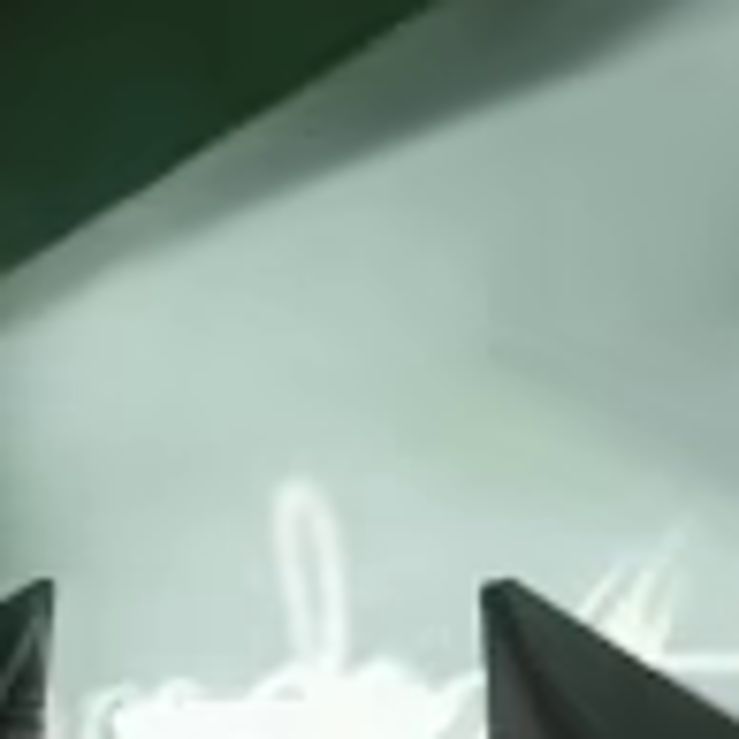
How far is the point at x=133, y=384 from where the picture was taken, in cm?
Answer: 22
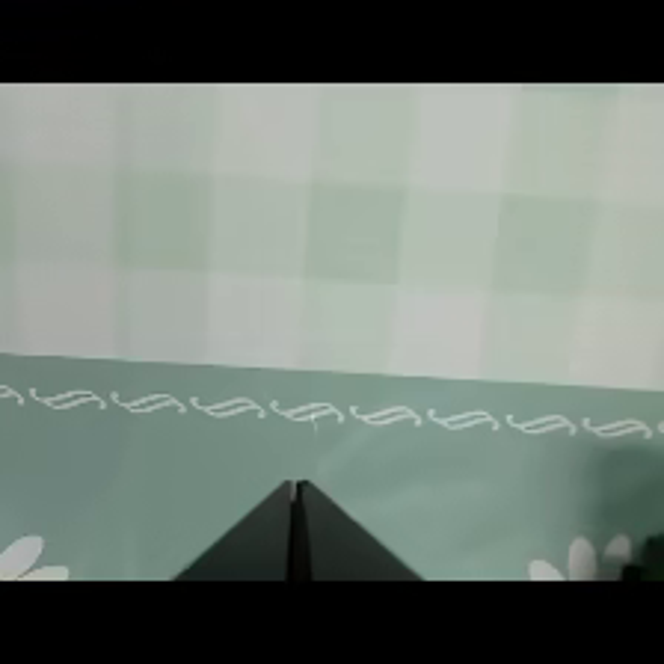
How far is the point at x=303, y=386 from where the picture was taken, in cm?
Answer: 32
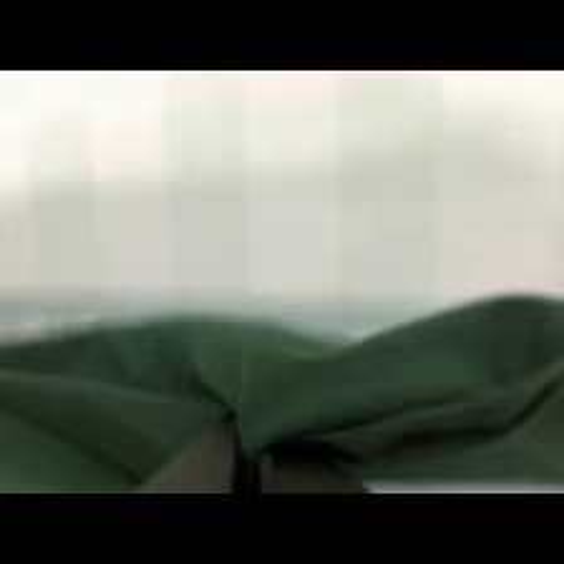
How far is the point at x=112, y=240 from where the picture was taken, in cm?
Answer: 30
